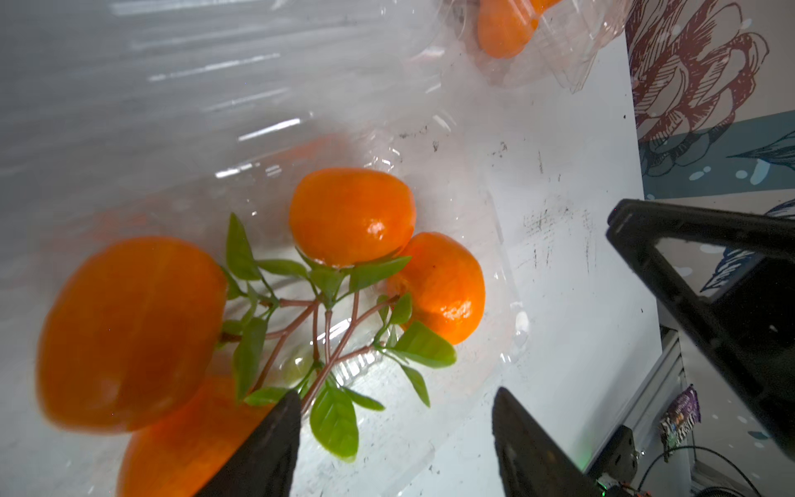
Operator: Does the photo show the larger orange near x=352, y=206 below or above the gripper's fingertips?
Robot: above
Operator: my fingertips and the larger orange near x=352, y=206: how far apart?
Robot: 0.07 m
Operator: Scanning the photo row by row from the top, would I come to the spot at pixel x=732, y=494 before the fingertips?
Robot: no
